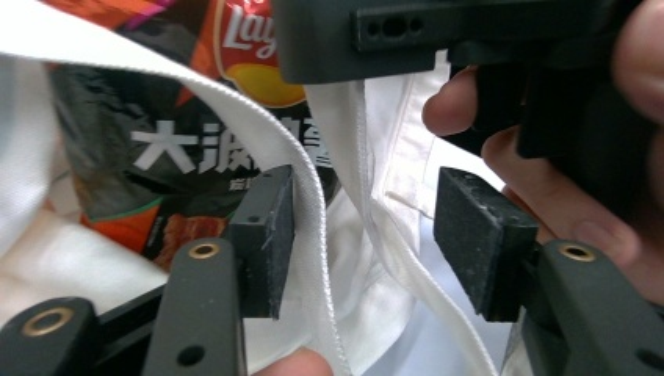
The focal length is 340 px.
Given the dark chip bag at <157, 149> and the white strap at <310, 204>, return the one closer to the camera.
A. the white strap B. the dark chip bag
A.
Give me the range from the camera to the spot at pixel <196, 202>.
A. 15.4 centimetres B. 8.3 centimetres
A.
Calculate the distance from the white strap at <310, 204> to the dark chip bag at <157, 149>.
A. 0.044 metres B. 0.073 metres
B.
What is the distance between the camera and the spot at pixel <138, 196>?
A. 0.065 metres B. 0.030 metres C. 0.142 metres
C.
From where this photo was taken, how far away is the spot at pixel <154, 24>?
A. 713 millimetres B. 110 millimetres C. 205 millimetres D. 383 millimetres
B.
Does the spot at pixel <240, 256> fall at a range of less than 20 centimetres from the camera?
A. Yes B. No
A.
